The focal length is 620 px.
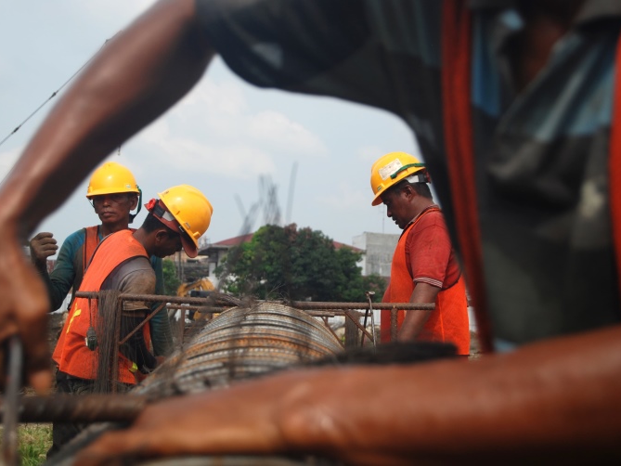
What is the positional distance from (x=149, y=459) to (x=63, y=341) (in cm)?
485

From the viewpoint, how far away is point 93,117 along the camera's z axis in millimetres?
1266

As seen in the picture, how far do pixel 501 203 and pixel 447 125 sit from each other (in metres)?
0.17

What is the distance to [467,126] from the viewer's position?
997mm

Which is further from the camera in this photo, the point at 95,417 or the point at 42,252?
the point at 42,252

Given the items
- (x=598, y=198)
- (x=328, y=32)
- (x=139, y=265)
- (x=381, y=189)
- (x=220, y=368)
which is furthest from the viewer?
(x=381, y=189)

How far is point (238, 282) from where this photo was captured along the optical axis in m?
2.26

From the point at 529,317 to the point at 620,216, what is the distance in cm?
21

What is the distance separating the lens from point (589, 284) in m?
0.87

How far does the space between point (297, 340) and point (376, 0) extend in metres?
1.51

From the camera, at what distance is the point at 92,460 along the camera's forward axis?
2.85ft

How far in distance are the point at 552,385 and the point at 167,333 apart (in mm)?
5116

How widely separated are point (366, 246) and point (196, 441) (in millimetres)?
48038

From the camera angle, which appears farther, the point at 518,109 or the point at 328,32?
the point at 328,32

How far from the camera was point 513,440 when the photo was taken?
0.68m

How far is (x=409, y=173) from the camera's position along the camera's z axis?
5.85 m

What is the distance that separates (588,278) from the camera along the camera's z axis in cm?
87

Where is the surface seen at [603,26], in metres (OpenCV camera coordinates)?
(0.41, -0.29, 0.86)

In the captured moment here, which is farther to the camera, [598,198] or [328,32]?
[328,32]

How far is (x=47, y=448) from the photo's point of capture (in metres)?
6.74

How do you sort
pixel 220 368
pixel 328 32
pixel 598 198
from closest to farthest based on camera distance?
pixel 598 198
pixel 328 32
pixel 220 368

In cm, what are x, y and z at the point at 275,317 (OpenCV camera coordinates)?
(-17, 41, 301)

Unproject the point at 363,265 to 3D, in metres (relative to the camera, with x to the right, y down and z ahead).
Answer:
(4.23, 2.64, 49.38)
